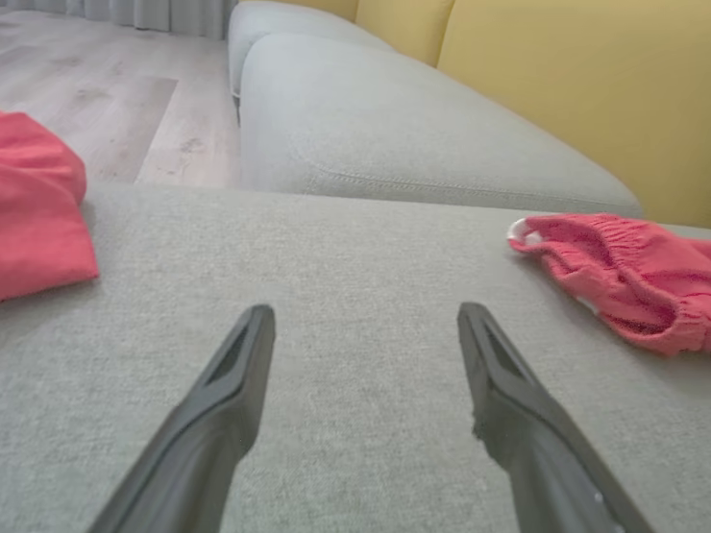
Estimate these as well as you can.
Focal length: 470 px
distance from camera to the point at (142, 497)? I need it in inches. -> Roughly 2.4 inches
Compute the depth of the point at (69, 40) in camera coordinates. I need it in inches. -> Roughly 95.1 inches
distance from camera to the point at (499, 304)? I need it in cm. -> Roughly 26.1 centimetres
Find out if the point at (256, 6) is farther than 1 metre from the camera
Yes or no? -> Yes
